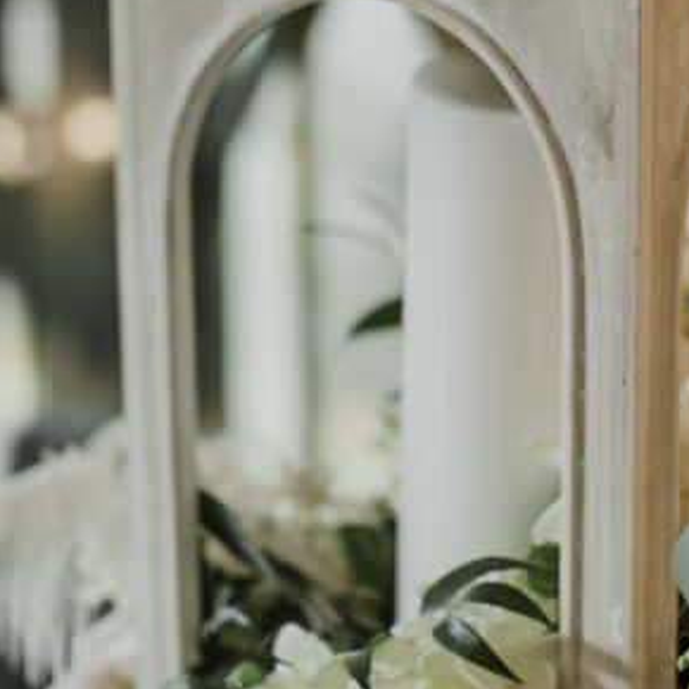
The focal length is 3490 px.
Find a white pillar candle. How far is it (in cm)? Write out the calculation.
Location: (476, 331)
Edges: (471, 559), (476, 58)
Size in the image = √((476 − 471)² + (559 − 58)²) = 501 px
Physical size ≈ 17.4 cm
Distance from the camera = focal length × physical size / size in the image = 3490 × 17.4 / 501 = 121.2 cm
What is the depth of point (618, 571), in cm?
112.1
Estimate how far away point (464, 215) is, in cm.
120.0
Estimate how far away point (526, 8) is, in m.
1.106
